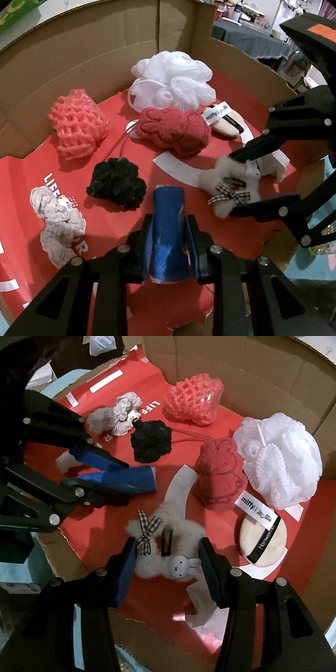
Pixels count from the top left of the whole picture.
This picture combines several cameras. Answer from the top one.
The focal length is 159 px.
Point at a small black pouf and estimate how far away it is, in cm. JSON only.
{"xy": [117, 184], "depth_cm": 10.4}
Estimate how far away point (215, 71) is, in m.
0.194
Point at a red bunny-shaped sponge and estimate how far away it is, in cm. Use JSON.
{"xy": [174, 129], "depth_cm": 13.4}
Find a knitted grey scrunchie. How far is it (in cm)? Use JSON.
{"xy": [58, 222], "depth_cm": 9.4}
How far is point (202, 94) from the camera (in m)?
0.147
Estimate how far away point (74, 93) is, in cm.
11.7
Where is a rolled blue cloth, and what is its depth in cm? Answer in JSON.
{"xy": [168, 238], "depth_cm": 10.5}
